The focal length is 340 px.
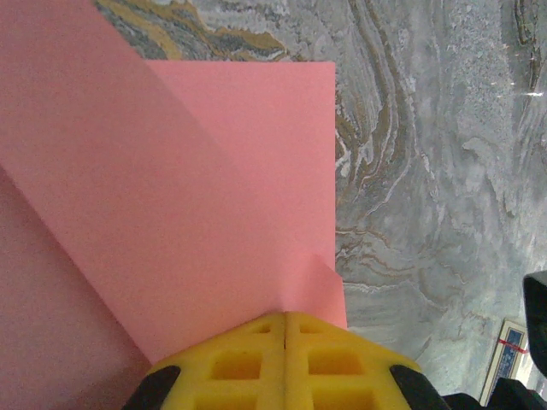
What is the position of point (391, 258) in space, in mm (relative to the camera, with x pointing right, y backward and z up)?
(44, -129, -20)

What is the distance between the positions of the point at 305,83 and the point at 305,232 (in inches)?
1.51

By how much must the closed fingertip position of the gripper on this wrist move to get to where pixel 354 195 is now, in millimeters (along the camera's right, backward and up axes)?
(23, -12, 38)

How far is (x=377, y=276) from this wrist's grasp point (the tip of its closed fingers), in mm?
49

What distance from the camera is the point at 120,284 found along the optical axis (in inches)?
2.38

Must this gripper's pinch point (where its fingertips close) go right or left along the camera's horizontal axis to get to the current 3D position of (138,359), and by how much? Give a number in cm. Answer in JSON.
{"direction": "left", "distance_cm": 2.9}

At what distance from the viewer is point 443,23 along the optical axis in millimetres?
120

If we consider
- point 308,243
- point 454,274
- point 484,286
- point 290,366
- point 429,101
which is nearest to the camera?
point 290,366

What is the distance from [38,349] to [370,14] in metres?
0.109

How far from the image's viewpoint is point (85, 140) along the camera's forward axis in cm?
5.3

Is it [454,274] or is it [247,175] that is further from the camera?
[454,274]

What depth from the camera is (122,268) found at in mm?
60

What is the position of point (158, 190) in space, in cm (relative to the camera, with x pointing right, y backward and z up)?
(-2.2, -6.2, 0.3)

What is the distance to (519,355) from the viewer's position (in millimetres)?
263

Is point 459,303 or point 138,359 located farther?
point 459,303

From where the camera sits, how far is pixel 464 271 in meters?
0.187

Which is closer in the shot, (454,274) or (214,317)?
(214,317)

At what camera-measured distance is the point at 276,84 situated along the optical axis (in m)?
0.076

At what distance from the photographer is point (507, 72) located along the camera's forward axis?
17.0 cm

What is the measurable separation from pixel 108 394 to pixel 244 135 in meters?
0.058

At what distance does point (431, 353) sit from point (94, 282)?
179 millimetres

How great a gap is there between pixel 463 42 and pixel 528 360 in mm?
278

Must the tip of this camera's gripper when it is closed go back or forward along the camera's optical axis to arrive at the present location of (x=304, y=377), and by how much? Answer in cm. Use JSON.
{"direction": "back", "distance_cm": 3.4}

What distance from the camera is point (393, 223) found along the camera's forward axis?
0.408 ft

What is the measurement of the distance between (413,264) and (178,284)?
10.8 centimetres

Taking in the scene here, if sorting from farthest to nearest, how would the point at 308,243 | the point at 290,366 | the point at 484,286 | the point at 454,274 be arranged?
1. the point at 484,286
2. the point at 454,274
3. the point at 308,243
4. the point at 290,366

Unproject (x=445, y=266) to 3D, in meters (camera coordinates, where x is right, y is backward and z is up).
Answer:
(0.084, -0.167, -0.031)
